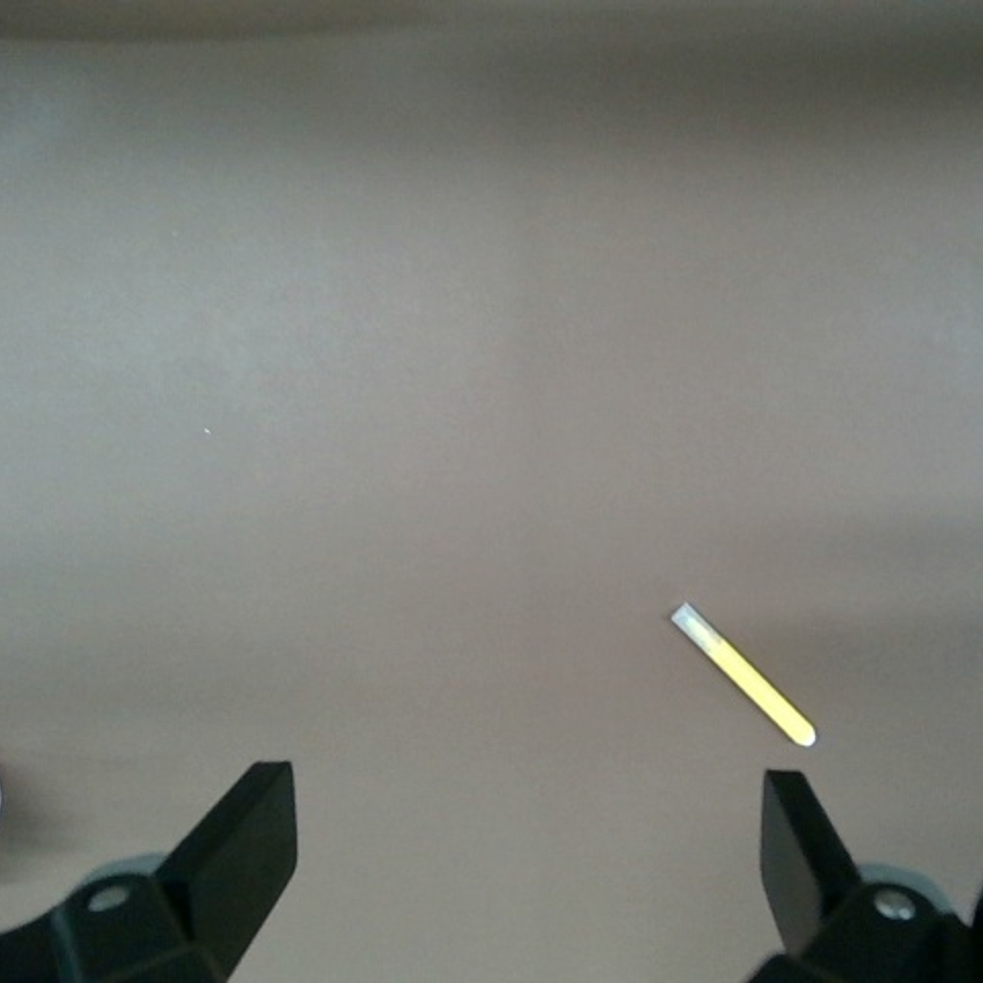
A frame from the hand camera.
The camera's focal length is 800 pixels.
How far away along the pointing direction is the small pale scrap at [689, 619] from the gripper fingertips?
15 in.
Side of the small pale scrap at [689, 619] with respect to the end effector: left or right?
Right.
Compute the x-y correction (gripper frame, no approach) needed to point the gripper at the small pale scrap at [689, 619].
3 in right / 3 in down.
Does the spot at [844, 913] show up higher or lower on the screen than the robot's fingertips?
Lower.
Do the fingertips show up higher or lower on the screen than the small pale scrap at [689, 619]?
Lower.
